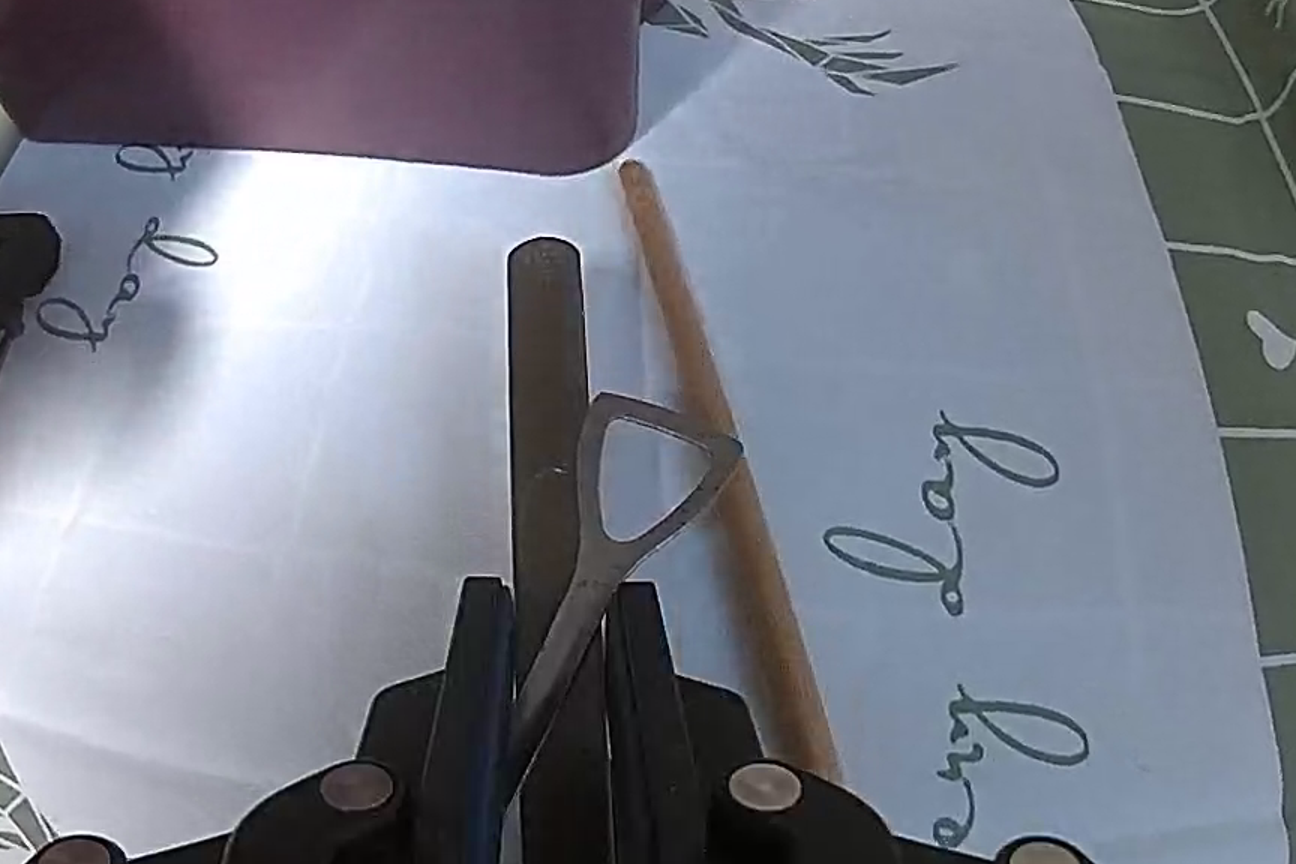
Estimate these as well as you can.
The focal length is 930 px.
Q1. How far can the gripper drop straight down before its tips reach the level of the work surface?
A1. 1.6 cm.

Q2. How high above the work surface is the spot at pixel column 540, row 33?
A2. 3.9 cm.

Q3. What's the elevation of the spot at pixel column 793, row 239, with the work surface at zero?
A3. 0.0 cm.

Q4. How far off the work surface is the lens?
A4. 14.4 cm.

